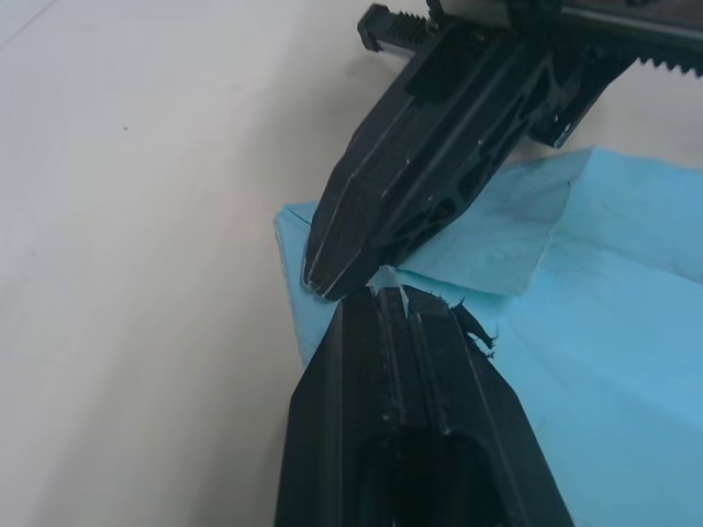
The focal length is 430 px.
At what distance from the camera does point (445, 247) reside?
0.110 metres

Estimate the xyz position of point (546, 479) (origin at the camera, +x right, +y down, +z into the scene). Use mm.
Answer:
(25, 27, 54)

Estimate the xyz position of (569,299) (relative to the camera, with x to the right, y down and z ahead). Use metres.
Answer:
(0.051, 0.008, 0.100)

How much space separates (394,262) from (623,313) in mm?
54

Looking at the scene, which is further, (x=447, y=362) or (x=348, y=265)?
(x=348, y=265)

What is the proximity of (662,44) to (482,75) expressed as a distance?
33 millimetres

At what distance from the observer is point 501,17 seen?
8.7 centimetres

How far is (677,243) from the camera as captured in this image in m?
0.113

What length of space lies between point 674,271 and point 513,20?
2.96 inches

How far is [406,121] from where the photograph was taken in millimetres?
95

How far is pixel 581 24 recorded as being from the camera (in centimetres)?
8.6

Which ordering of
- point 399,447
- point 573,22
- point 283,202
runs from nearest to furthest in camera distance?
point 399,447 → point 573,22 → point 283,202

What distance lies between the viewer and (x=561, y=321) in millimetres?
97

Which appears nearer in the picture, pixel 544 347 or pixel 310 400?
pixel 310 400

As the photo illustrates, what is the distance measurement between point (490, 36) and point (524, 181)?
0.045m

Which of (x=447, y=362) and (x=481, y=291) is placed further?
(x=481, y=291)

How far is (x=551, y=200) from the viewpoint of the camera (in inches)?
4.60

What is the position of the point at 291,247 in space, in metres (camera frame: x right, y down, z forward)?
(-0.016, -0.004, 0.114)

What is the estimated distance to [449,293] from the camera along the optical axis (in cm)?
10.2

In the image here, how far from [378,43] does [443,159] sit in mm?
74

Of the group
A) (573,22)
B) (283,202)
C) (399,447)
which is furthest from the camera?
(283,202)

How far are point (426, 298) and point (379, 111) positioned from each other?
4.7 cm

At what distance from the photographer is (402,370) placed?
2.51 inches
